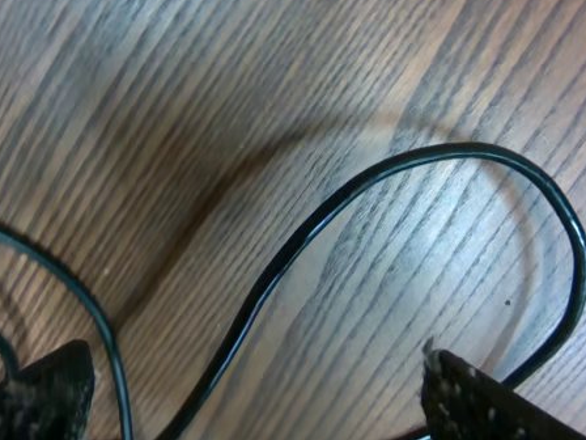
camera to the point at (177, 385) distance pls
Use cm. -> 16.2
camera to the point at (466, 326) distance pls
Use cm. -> 17.6
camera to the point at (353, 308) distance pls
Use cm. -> 16.4
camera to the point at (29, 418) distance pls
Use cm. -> 6.8
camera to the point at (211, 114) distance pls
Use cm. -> 13.0
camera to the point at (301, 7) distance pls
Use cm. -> 12.4
